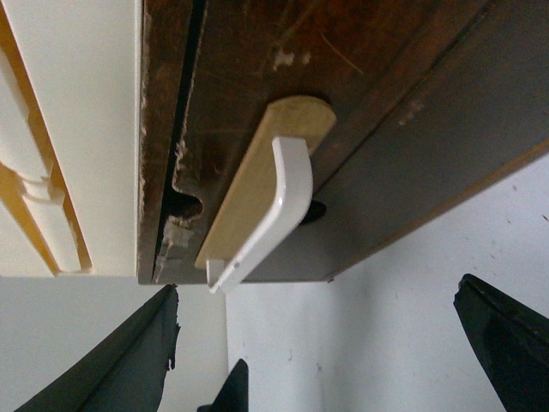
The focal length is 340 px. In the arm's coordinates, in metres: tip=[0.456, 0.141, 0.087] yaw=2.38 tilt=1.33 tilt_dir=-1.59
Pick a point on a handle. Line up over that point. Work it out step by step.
Handle: pixel (274, 215)
Spot straight below the gripper: right of the image
Gap right in the image ≈ -0.033 m
Gap up in the image ≈ 0.030 m
Image right, in the arm's axes = (cos(yaw), sin(yaw)) = (cos(2.38), sin(2.38)) = (-0.724, 0.690)
Image up, in the arm's axes = (-sin(yaw), cos(yaw)) = (-0.690, -0.724)
Move = gap right × image right + gap up × image up = -0.033 × (-0.724, 0.690) + 0.030 × (-0.690, -0.724) = (0.003, -0.044) m
Goal = tip + move = (0.456, 0.141) + (0.003, -0.044) = (0.459, 0.097) m
Length of the move = √(0.003² + (-0.044)²) = 0.044 m
Lined up before moving (within 0.02 m)? 0.044 ≥ 0.02, so no
